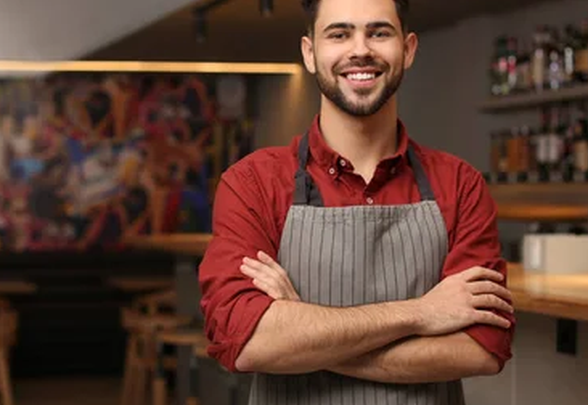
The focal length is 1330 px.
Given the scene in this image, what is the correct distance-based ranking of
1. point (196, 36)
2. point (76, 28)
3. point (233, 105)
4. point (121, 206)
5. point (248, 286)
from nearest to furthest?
point (248, 286)
point (76, 28)
point (196, 36)
point (233, 105)
point (121, 206)

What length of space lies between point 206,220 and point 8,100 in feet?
6.32

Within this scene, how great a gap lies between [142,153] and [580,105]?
5377mm

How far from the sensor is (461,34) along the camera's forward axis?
7654 mm

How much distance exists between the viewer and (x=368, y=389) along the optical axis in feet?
6.70

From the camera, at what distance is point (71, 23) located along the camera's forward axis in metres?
5.46

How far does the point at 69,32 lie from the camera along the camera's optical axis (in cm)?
549

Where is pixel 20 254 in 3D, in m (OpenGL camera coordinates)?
(-2.24, -0.43, -10.82)

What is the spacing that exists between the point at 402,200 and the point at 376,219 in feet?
0.27

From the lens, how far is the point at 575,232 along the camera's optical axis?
180 inches

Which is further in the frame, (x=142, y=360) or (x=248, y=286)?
(x=142, y=360)

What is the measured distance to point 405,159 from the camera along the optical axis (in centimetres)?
214

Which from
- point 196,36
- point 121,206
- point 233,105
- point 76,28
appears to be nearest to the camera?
point 76,28

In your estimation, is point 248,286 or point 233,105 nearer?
point 248,286

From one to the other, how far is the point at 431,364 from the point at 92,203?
30.6 ft

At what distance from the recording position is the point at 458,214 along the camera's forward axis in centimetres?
213

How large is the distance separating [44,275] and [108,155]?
1.16 meters

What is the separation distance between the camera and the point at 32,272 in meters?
10.8

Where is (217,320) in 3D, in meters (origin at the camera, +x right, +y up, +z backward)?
(-0.11, -0.18, -2.00)

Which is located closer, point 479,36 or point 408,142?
point 408,142

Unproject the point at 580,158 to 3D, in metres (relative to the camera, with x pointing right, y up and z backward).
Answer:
(1.34, 0.21, -6.28)

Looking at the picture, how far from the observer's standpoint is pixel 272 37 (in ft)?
22.7

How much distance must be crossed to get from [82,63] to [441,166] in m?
3.72
